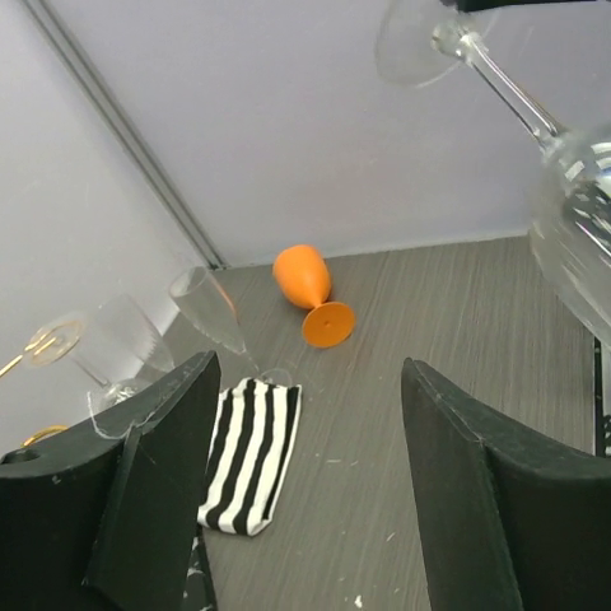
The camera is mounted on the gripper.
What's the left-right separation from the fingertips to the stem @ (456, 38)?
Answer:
right: 6.1 cm
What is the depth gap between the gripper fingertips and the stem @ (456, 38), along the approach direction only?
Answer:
13.9 cm
